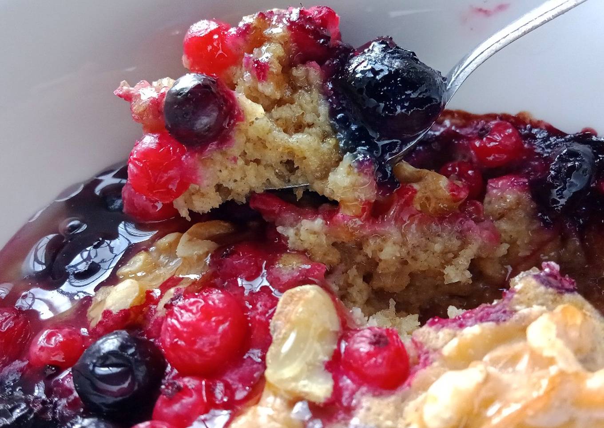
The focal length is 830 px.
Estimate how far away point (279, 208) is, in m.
0.107
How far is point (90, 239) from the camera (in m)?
0.113
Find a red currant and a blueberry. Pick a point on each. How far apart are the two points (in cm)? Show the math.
Red currant: pixel (204, 332), depth ≈ 9.1 cm
Blueberry: pixel (394, 89), depth ≈ 10.0 cm
Offset across the image ≈ 3.6 cm
Depth offset = 10.0 - 9.1 = 0.9 cm
Distance = √(offset across the image² + depth offset²) = √(3.6² + 0.9²) = 3.7 cm
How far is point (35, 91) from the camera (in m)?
0.112
